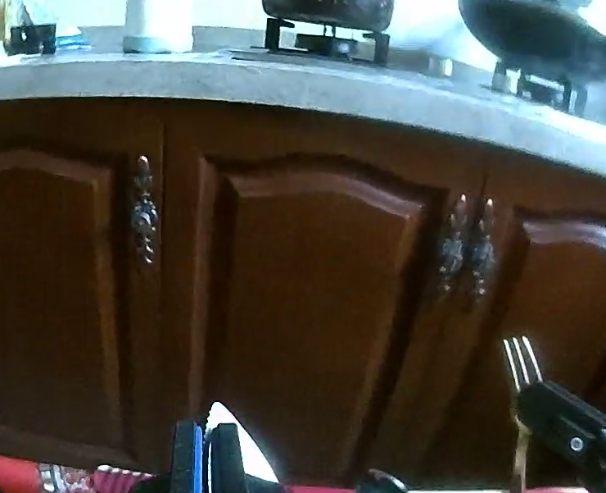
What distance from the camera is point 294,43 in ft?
2.631

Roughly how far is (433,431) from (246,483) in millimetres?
761

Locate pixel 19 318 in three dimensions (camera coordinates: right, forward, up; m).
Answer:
(-0.433, 0.682, -0.103)

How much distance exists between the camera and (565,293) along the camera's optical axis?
67.0 cm

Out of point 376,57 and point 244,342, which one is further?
point 376,57

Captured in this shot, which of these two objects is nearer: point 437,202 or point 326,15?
point 437,202

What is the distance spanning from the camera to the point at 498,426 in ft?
2.530

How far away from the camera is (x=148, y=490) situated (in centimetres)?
9.0

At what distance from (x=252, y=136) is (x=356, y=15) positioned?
0.936 ft

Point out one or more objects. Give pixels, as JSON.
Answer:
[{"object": "fork", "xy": [520, 422]}]

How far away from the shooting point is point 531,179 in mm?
603

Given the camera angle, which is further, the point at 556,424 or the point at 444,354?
the point at 444,354

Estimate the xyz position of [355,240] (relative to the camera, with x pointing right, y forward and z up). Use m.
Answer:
(0.066, 0.639, 0.008)

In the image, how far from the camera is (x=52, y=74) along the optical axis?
1.714 ft

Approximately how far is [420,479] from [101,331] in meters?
0.608

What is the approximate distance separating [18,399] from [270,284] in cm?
50.3

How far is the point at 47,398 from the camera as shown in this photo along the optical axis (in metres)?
0.746

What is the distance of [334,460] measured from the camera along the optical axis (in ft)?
2.624
